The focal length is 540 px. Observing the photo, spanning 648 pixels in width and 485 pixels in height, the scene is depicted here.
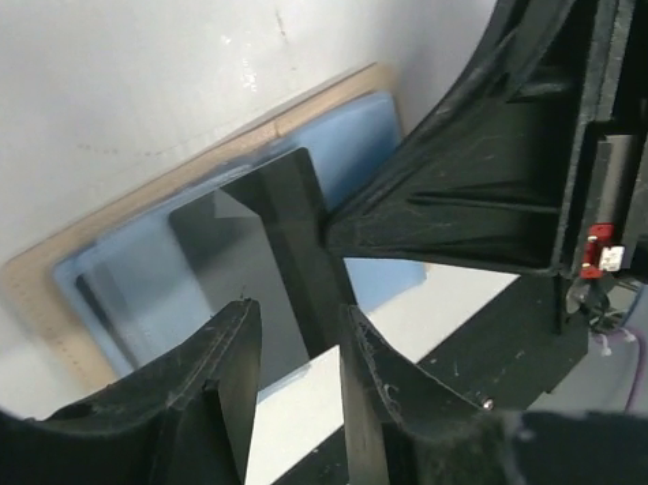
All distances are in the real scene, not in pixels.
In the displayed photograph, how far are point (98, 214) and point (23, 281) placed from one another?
1.15 inches

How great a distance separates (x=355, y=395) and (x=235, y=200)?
108 millimetres

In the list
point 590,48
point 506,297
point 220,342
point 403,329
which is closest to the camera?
point 220,342

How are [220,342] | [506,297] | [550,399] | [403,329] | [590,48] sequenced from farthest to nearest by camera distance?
[550,399]
[506,297]
[403,329]
[590,48]
[220,342]

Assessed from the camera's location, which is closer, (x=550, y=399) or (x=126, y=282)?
(x=126, y=282)

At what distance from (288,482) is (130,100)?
0.196 metres

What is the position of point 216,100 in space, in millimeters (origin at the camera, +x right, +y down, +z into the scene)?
(-36, -47, 178)

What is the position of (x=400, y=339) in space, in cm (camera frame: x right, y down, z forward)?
(4.0, 5.2, 28.2)

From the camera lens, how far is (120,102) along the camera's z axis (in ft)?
0.524

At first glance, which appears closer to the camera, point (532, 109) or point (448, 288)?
point (532, 109)

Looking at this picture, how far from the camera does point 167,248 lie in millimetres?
175

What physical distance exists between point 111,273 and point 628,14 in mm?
167

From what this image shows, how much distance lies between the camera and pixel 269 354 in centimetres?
21.3

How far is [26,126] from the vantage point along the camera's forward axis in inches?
5.74

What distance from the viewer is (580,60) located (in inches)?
6.01

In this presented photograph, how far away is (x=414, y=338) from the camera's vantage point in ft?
0.950

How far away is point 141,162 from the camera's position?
0.554 ft

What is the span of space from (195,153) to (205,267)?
1.55 inches

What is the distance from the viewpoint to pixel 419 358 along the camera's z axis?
0.299 meters

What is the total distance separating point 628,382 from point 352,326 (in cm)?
52.2

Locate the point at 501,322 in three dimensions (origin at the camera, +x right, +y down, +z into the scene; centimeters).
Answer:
(11.3, 5.1, 34.1)

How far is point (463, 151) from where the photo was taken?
6.93 inches
